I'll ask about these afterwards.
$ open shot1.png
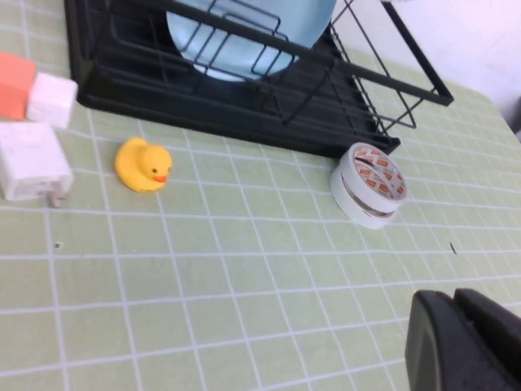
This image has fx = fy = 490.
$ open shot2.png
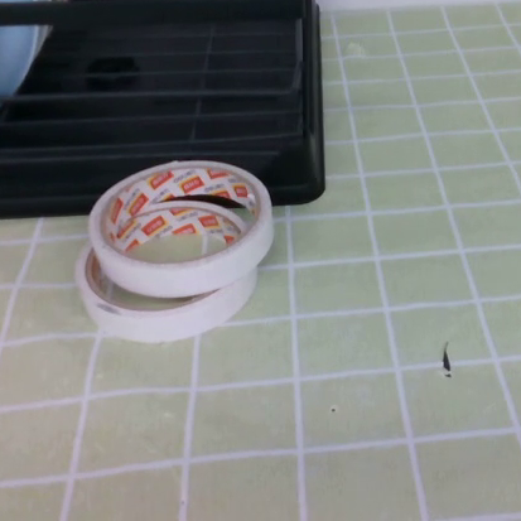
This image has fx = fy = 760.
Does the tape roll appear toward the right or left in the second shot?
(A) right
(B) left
B
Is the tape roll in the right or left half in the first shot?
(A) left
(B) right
B
